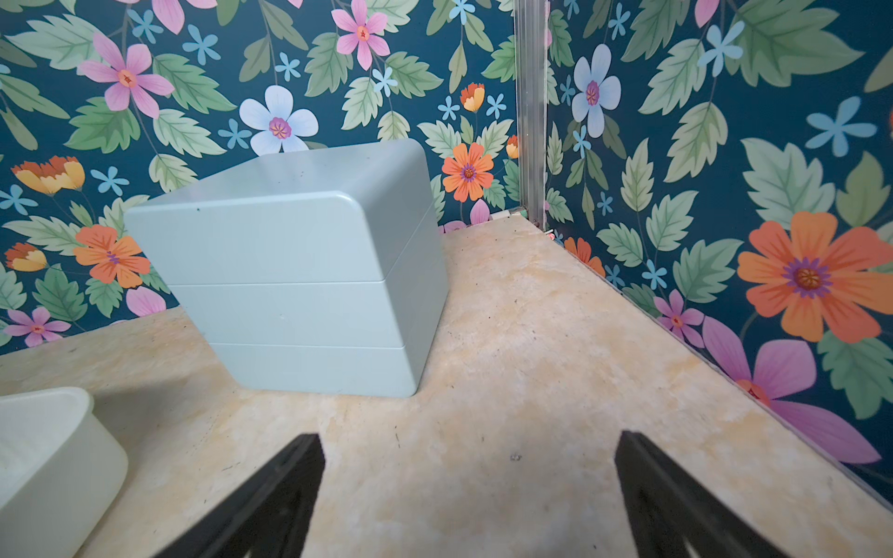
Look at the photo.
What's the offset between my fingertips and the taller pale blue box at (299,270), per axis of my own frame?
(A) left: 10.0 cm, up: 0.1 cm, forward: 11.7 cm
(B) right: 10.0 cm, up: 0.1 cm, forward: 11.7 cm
A
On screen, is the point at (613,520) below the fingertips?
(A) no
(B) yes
B
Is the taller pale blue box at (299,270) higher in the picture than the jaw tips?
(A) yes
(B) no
A
